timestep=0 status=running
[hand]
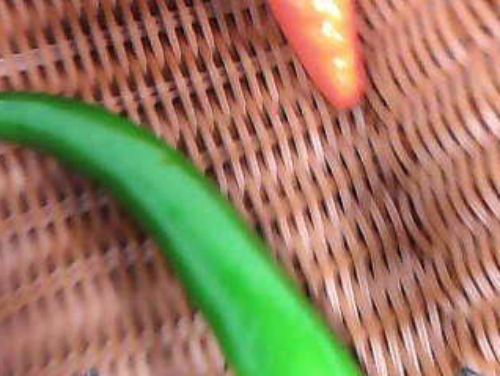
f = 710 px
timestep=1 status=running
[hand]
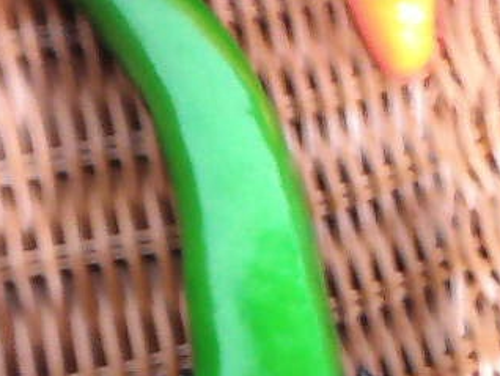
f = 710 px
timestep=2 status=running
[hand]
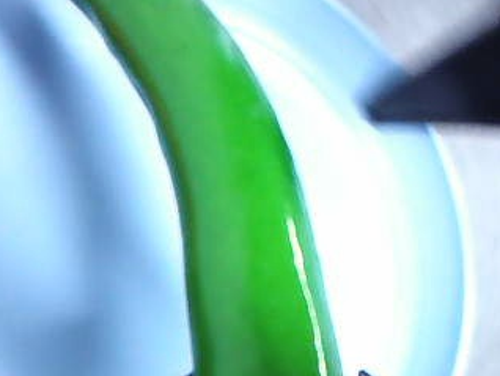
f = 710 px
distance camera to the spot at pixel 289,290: 10.9 cm
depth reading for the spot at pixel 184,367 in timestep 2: 25.0 cm
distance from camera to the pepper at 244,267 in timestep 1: 11.2 cm
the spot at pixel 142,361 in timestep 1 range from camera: 14.7 cm
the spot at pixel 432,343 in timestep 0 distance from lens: 20.8 cm
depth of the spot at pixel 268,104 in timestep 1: 12.5 cm
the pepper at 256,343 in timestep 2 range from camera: 10.5 cm
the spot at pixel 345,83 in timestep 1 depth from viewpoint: 15.9 cm
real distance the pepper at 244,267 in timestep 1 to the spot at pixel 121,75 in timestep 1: 6.3 cm
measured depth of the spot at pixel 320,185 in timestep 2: 27.3 cm
